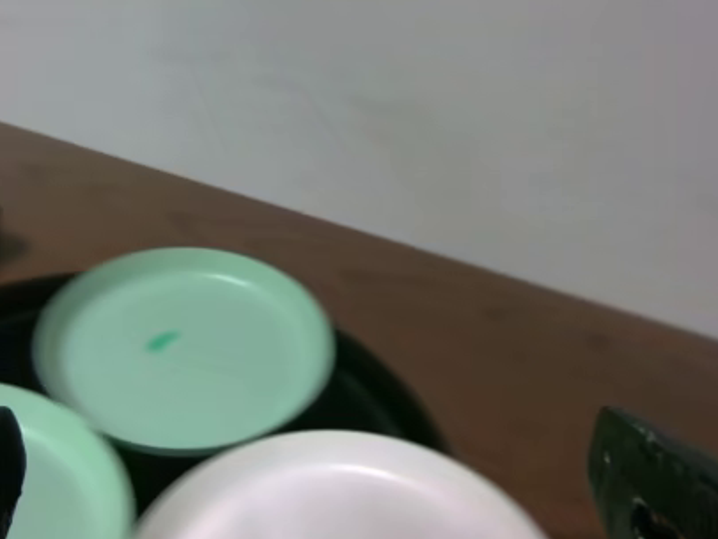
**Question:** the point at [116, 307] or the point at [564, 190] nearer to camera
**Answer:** The point at [116, 307].

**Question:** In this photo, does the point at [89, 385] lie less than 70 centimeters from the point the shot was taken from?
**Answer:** Yes.

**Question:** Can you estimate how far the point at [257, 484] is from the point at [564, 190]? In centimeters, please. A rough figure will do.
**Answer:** About 42 centimeters.

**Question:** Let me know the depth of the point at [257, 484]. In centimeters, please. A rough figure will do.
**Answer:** About 29 centimeters.

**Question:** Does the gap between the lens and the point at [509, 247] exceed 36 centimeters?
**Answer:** Yes.

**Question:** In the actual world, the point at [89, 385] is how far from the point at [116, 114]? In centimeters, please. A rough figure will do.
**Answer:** About 45 centimeters.

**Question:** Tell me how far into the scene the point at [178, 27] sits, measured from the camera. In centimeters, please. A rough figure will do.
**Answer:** About 60 centimeters.

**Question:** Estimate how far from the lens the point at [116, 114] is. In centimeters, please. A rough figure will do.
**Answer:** About 67 centimeters.

